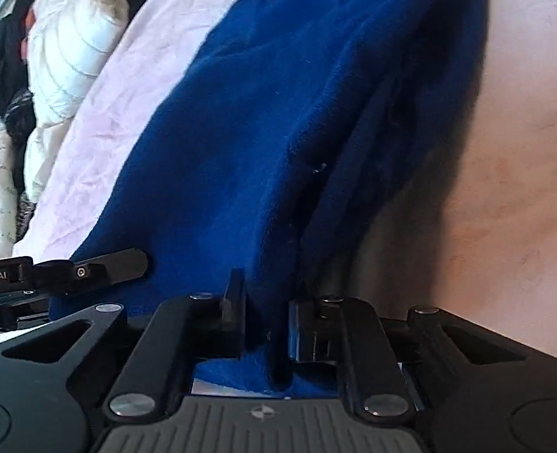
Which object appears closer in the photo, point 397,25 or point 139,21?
point 397,25

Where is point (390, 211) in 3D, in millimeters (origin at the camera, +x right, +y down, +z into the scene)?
(50, -6, 188)

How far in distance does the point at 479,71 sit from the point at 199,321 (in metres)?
0.17

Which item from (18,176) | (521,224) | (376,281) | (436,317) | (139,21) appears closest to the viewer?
(436,317)

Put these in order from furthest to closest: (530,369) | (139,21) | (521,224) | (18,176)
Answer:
(18,176) > (139,21) > (521,224) > (530,369)

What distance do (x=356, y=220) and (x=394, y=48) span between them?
0.07m

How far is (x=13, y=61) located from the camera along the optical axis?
0.85 m

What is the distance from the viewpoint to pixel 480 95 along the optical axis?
0.575ft

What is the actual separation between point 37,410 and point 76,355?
1.6 cm

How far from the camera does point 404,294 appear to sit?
17.0cm

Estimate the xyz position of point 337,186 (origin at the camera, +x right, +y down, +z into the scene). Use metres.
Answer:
(0.019, -0.013, 0.139)

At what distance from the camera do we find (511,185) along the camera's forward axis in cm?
15.3

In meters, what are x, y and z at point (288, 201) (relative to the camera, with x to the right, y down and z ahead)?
(0.003, -0.008, 0.133)

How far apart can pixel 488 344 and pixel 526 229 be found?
88 mm

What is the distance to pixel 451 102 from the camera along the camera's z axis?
0.18 metres

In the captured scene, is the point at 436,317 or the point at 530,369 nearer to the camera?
the point at 530,369

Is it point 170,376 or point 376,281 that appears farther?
point 376,281

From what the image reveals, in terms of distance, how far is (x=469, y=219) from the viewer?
16.2 cm

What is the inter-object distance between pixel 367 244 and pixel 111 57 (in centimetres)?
60.6

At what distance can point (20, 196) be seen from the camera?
2.962 feet

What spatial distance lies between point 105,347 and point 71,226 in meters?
0.46

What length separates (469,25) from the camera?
182mm

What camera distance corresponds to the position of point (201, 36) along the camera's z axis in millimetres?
408
